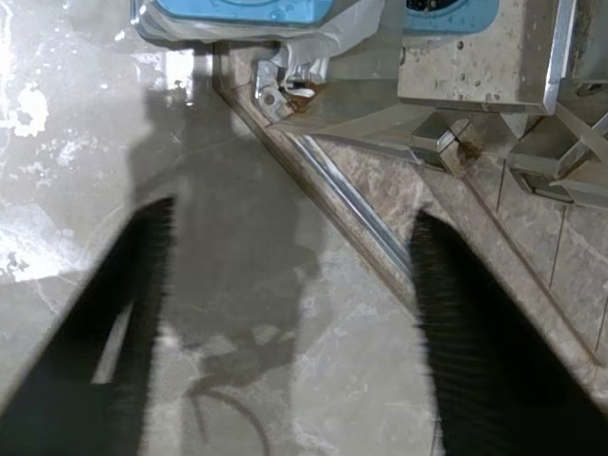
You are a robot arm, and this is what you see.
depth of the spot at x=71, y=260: 46.9 cm.
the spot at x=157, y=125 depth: 46.9 cm.
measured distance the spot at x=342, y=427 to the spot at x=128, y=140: 37.7 cm.
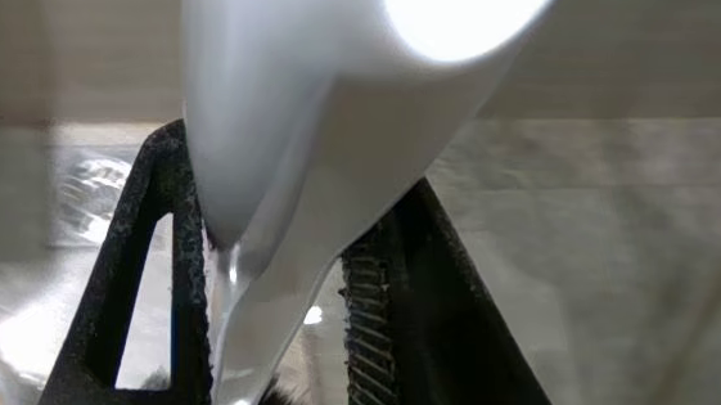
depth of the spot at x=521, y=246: 79.7 cm.
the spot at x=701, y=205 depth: 86.2 cm.
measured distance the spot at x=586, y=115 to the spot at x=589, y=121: 1.2 cm.
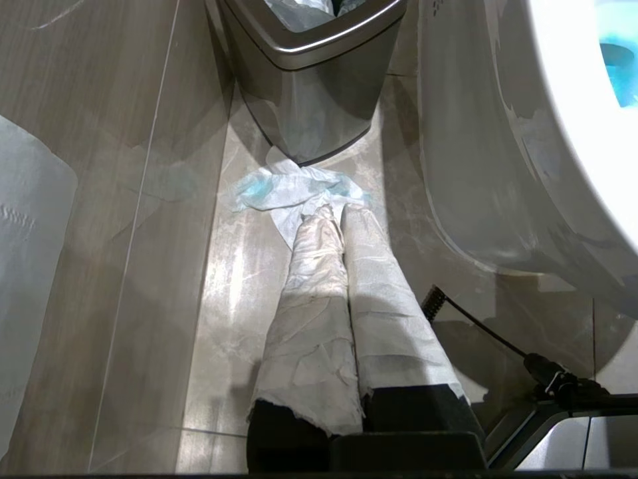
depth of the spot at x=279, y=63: 45.7 cm.
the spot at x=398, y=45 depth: 81.3 cm.
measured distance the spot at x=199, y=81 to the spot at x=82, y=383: 40.3 cm.
